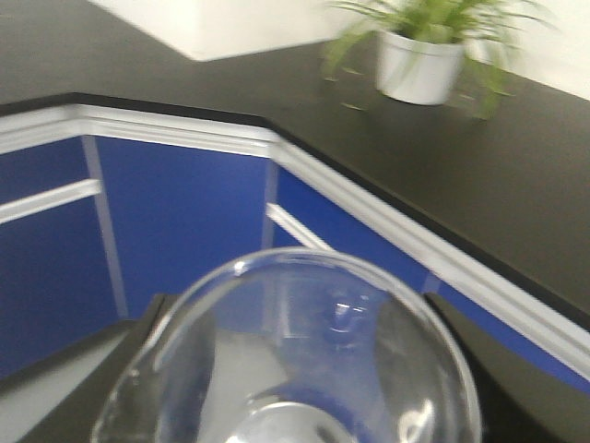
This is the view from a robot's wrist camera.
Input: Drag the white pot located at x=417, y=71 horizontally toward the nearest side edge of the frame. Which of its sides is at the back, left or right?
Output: left
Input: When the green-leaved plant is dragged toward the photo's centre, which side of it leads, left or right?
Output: left
